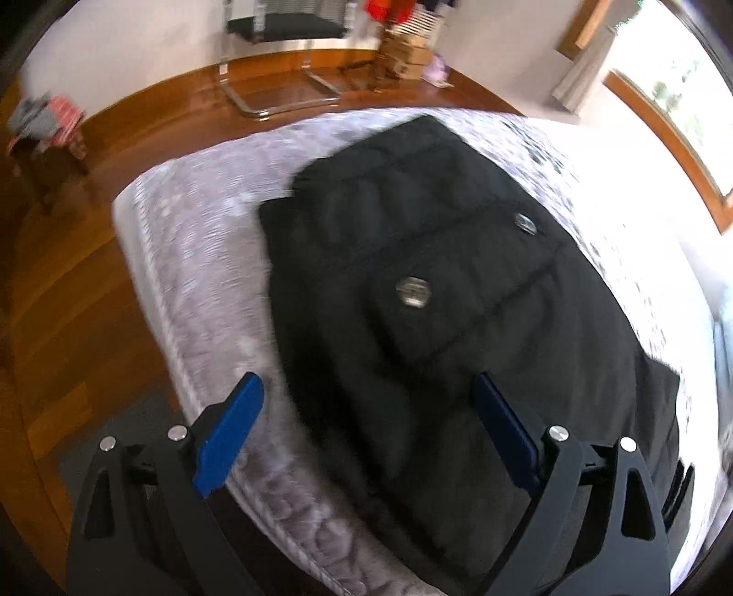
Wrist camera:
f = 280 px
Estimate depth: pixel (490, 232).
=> 13.7 cm.
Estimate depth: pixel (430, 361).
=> 11.2 cm.
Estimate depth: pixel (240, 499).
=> 10.7 cm.
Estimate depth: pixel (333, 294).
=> 12.4 cm.
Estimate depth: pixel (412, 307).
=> 11.9 cm.
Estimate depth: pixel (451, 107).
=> 155.2 cm.
